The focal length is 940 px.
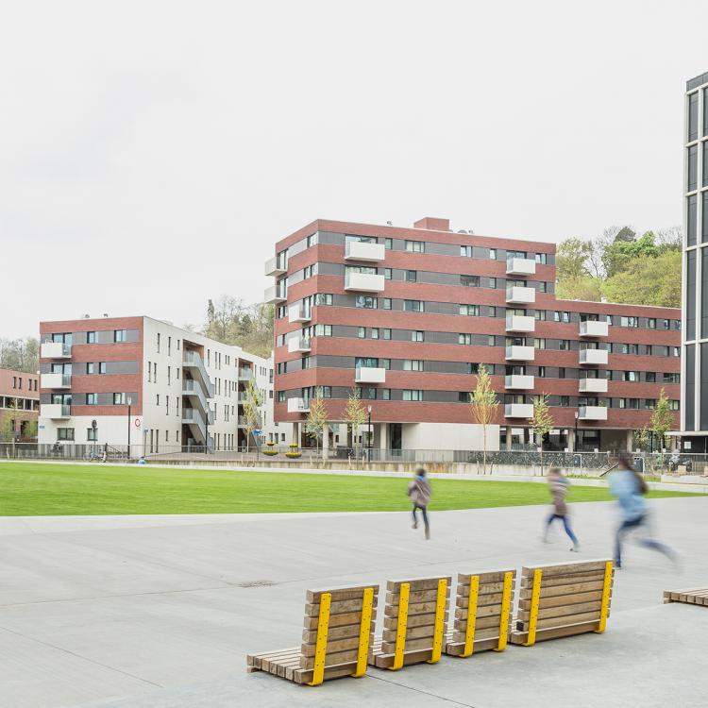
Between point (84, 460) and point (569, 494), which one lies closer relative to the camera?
point (569, 494)

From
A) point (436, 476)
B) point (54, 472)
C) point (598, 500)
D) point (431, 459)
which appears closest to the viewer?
point (598, 500)

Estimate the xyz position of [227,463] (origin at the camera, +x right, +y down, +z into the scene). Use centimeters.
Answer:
(-974, 837, 7200)

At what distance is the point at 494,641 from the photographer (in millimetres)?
8969

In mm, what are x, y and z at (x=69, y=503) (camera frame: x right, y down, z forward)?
(-8139, 4278, 26828)

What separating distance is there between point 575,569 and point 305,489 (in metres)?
28.4

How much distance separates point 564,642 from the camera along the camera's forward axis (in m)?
9.41

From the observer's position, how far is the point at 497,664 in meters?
8.50

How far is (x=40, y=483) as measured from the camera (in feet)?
120

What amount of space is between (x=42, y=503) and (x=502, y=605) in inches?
803

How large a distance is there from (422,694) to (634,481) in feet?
27.7

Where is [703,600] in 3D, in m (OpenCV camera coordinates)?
(4.25, 3.00, 11.39)

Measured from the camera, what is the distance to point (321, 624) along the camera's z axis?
7.73m

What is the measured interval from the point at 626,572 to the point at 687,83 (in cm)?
5863

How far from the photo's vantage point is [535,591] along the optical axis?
9.30 m

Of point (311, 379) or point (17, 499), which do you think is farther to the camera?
point (311, 379)

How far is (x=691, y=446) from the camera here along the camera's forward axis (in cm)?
6362

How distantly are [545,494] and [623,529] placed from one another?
24.0 m

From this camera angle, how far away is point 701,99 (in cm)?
6438

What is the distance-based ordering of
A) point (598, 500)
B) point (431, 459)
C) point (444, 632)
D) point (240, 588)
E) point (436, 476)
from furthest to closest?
point (431, 459) → point (436, 476) → point (598, 500) → point (240, 588) → point (444, 632)

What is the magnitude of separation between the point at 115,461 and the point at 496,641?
69.6 meters

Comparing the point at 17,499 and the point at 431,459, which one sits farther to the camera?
the point at 431,459

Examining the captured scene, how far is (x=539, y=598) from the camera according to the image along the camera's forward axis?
936 centimetres
